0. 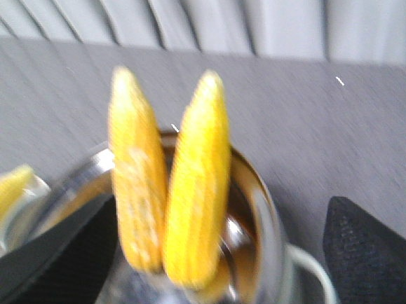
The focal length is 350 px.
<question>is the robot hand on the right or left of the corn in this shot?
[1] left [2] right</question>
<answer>[2]</answer>
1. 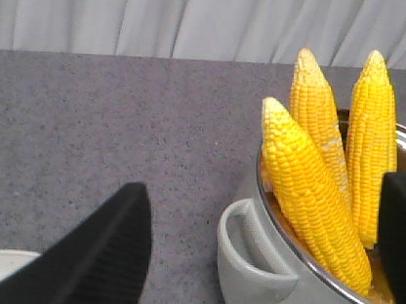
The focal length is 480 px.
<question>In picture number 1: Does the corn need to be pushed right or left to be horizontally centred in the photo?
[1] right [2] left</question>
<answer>[2]</answer>
